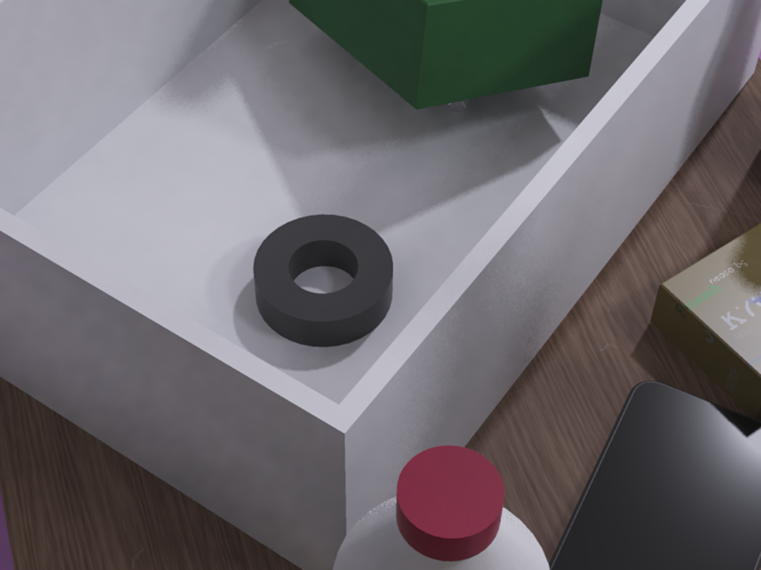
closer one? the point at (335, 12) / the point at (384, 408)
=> The point at (384, 408)
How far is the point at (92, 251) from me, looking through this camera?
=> 27.0 inches
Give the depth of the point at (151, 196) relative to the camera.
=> 27.9 inches
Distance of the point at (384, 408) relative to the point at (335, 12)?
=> 11.3 inches
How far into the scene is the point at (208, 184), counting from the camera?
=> 28.2 inches
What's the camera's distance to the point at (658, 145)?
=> 26.4 inches
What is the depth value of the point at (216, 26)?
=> 30.6 inches
